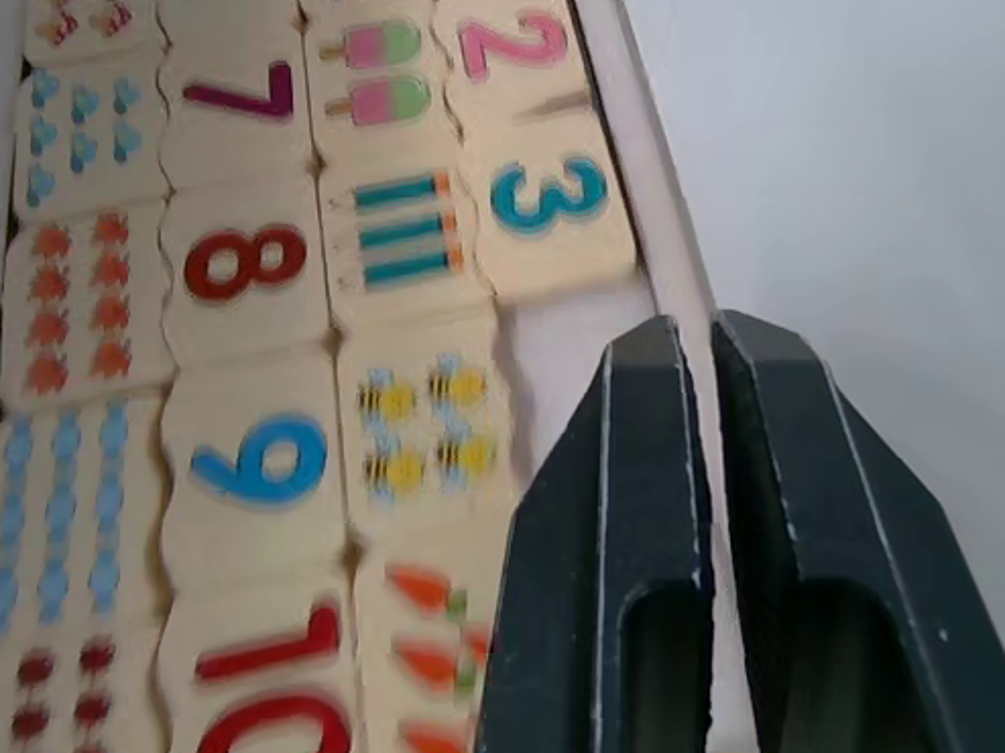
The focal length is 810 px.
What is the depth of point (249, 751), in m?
0.111
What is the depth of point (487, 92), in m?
0.158
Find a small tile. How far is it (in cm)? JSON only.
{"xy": [253, 448], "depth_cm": 12.8}
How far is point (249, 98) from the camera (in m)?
0.157
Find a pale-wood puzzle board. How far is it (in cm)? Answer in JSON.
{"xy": [342, 194], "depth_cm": 14.8}
